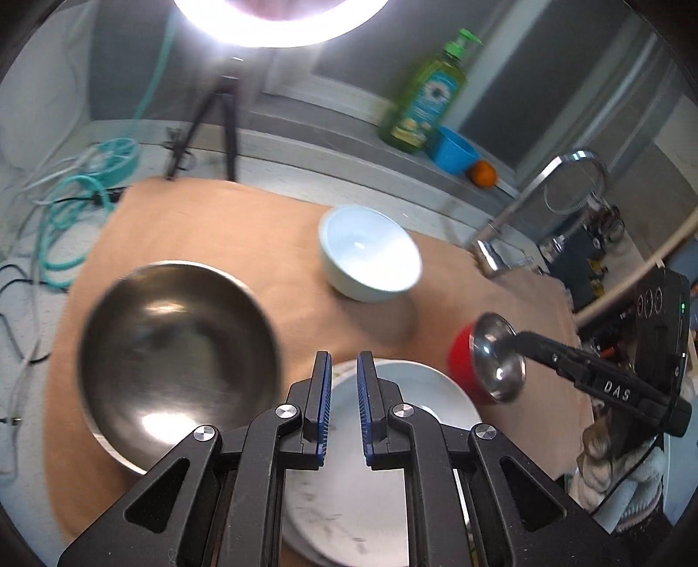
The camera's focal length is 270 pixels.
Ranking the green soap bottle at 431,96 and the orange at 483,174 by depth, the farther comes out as the orange.
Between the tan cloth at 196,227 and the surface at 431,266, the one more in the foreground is the tan cloth at 196,227.
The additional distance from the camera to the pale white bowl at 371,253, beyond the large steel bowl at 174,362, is 136 millimetres.
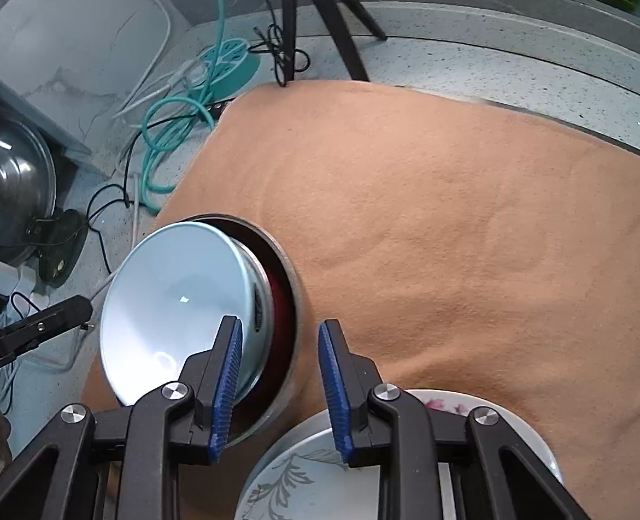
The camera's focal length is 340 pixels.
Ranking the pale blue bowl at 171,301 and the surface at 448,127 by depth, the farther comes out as the surface at 448,127.
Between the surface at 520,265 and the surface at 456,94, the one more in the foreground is the surface at 520,265.
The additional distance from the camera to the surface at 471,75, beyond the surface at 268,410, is 145 millimetres.
